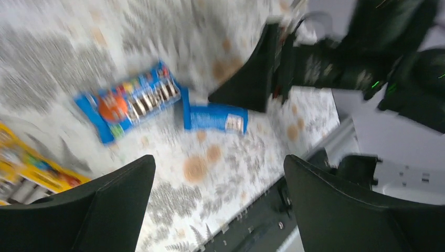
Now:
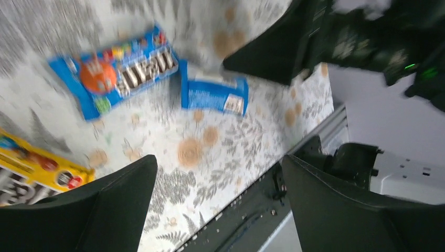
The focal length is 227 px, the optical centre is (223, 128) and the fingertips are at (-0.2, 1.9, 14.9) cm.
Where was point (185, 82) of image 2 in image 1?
[187, 106]
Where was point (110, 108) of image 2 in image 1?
[123, 134]
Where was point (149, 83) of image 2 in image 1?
[156, 110]
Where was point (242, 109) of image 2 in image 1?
[242, 128]
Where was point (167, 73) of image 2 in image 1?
[171, 101]
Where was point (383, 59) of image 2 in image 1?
[350, 79]
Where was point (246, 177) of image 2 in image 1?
[251, 191]
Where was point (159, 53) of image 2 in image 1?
[163, 84]
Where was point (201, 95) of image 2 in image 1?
[201, 117]
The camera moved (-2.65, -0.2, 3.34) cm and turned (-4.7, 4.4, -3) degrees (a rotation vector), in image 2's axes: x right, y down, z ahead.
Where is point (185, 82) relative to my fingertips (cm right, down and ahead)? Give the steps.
In image 1: (187, 106)
Lens distortion: small
With the camera's turn undone = (187, 106) rotated by (4.7, -4.4, 3) degrees = (170, 84)
Parallax in x = 170 − 185 = -15 px
Pixels from centre = 170 − 223 = -53 px
Depth = (focal length × move right − pixels from centre × move ahead) ÷ parallax = (227 × (-2.65) − (-53) × 3.34) ÷ (-15) = (-601.55 − (-177.02)) ÷ (-15) = -424.53 ÷ (-15) = 28.3 cm
Right of the camera = (x − centre x) × depth ÷ focal length = (185 − 223) × 28.3 ÷ 227 = -4.7 cm
Down from the camera = (y − centre y) × depth ÷ focal length = (82 − 128) × 28.3 ÷ 227 = -5.7 cm
From the fingertips = (right, down, depth) − fingertips = (-4.7, -5.7, 28.3) − (-0.2, 1.9, 14.9) = (-4.5, -7.6, 13.4) cm
Between the fingers? no
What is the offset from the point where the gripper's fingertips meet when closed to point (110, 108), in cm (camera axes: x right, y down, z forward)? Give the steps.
In image 1: (123, 134)
Lens distortion: small
With the camera's turn undone = (123, 134) rotated by (4.7, -4.4, 3) degrees = (101, 109)
Parallax in x = 101 − 110 = -9 px, too small to triangulate
Depth by eye ≈ 24.0 cm
Right of the camera ≈ -12.1 cm
Down from the camera ≈ -2.1 cm
From the fingertips = (right, down, depth) − fingertips = (-12.1, -2.1, 24.0) − (-0.2, 1.9, 14.9) = (-11.9, -4.0, 9.1) cm
Between the fingers? no
